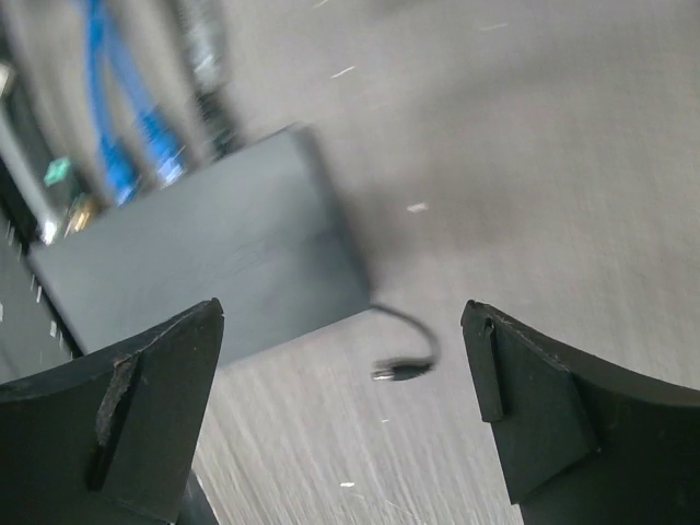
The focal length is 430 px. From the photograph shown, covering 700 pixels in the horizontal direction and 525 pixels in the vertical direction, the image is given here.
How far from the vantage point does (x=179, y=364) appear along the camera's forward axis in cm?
11.3

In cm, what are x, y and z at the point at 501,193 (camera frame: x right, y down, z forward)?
(8.1, -3.7, 23.1)

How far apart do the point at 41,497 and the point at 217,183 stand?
16.8 cm

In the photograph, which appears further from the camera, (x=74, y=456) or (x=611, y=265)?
(x=611, y=265)

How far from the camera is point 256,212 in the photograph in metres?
0.217

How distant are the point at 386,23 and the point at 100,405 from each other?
8.29 inches

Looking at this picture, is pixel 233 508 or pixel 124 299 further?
pixel 233 508

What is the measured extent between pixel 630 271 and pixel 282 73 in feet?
0.716

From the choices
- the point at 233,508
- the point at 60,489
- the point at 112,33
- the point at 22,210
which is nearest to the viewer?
the point at 60,489

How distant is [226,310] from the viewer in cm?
22.9

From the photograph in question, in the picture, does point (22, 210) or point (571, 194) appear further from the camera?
point (22, 210)

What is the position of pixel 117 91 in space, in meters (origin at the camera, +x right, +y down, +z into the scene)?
(-0.127, -0.092, 0.229)

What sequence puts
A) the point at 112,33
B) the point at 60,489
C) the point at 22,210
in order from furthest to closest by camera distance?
1. the point at 22,210
2. the point at 112,33
3. the point at 60,489

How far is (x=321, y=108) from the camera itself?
22.6 cm

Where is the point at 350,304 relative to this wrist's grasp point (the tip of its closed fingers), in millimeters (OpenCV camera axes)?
(2, 4, 74)

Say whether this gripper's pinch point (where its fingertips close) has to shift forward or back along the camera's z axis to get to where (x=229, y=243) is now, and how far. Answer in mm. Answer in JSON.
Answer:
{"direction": "forward", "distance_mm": 72}

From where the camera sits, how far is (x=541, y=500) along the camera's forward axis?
92 millimetres

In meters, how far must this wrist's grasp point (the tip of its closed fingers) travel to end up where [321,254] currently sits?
0.074

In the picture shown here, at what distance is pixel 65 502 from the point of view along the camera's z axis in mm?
72

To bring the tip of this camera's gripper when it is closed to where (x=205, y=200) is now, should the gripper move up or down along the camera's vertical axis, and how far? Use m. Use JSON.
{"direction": "up", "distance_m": 0.049}

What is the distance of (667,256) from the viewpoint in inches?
9.19

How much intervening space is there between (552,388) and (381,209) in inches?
6.34

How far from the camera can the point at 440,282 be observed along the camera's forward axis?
244 millimetres

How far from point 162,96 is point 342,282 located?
14.0cm

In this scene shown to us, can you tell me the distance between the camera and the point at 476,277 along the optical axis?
24.3 centimetres

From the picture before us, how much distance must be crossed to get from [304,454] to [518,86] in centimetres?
25.1

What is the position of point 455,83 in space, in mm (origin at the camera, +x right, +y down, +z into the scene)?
(53, -92, 219)
